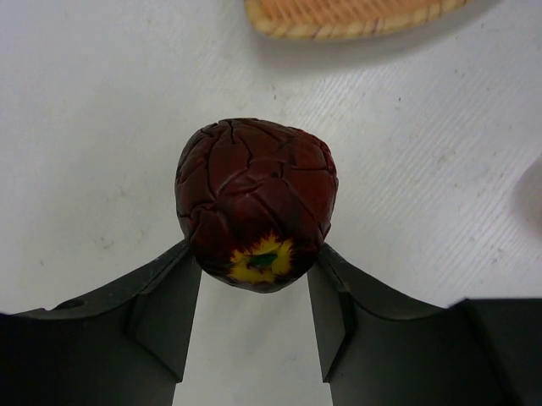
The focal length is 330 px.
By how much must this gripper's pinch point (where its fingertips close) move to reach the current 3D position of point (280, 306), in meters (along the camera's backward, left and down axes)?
(-0.087, -0.016, 0.054)

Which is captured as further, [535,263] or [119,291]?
[535,263]

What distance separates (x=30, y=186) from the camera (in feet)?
0.854

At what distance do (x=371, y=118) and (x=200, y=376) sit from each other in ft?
0.737

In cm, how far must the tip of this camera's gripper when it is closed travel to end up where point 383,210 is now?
11.4

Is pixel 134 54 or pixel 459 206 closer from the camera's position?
pixel 459 206

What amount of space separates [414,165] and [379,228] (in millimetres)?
48

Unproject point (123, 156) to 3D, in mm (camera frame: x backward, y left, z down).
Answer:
(-248, 107, -39)

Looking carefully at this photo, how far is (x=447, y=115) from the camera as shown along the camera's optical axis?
21.5cm

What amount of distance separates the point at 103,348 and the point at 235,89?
0.204 metres

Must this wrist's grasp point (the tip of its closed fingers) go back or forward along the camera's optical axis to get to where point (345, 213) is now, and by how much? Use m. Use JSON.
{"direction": "forward", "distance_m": 0.077}

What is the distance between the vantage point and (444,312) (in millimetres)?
41

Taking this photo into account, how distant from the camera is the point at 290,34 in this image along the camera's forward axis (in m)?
0.189

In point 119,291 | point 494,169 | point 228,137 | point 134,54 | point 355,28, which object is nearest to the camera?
point 119,291

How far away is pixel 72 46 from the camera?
250 millimetres

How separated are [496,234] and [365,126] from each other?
0.365ft

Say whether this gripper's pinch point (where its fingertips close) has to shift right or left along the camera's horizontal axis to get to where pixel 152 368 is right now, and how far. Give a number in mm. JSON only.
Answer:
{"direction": "left", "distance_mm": 26}

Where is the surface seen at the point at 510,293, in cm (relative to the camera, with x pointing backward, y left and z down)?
(-21.4, -16.1, 5.7)

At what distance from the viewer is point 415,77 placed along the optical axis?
0.216 meters

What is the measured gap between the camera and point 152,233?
0.812ft

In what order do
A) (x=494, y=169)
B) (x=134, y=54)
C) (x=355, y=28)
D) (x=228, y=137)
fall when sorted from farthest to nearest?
(x=134, y=54)
(x=494, y=169)
(x=355, y=28)
(x=228, y=137)

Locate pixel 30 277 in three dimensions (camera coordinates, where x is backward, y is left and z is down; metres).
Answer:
(-0.265, 0.189, 0.056)

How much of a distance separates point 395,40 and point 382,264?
0.150 m

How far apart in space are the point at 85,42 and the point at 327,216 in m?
0.240

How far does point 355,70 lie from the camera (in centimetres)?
22.1

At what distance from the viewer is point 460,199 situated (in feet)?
0.708

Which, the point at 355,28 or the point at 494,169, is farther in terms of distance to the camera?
the point at 494,169
